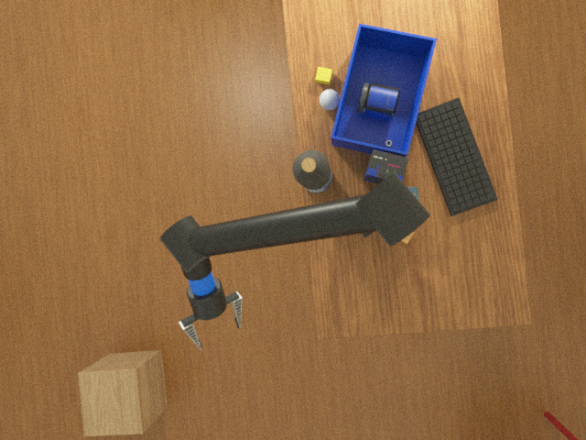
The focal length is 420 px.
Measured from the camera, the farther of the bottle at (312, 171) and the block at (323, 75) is the block.
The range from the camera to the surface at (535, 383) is 1.93 meters.
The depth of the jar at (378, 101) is 1.11 meters.
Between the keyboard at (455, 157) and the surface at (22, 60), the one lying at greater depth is the surface at (22, 60).
